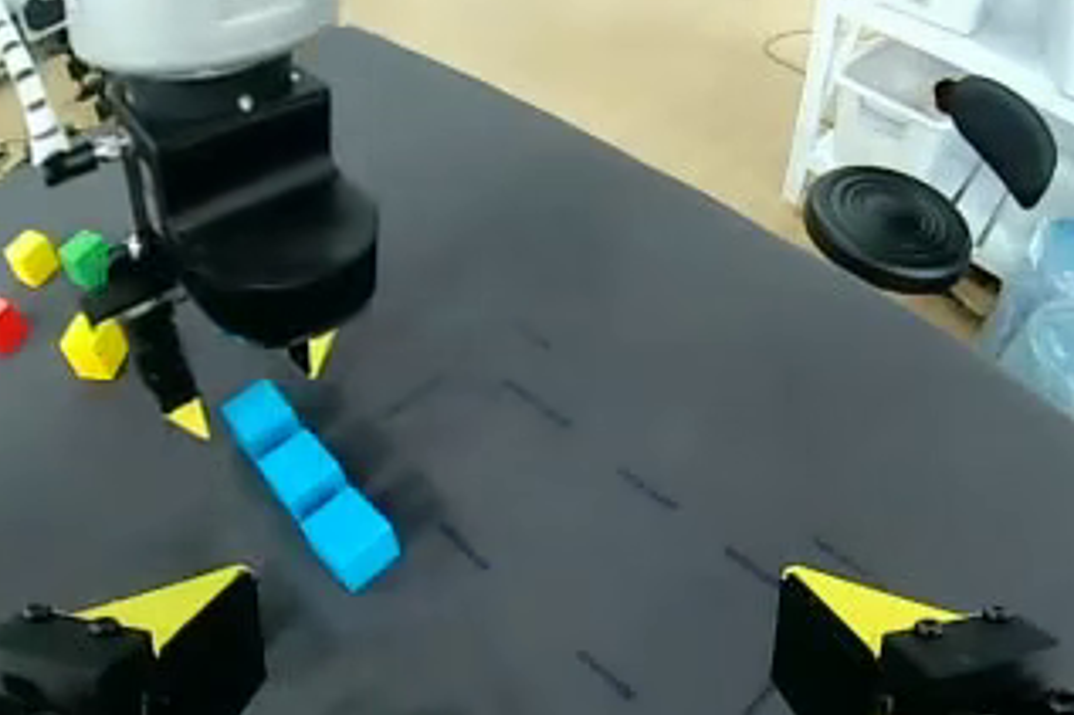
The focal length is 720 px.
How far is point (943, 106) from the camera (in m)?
1.152
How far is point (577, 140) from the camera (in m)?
0.557
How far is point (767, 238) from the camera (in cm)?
46.8
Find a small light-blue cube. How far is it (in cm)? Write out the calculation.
Location: (343, 530)
Edges: (325, 507), (381, 571)
Size in the image = sqrt((381 - 325)^2 + (571 - 507)^2) = 85 px
Actual size: about 3.7 cm
Distance = focal length * actual size / size in the image = 720 * 3.7 / 85 = 31.3 cm
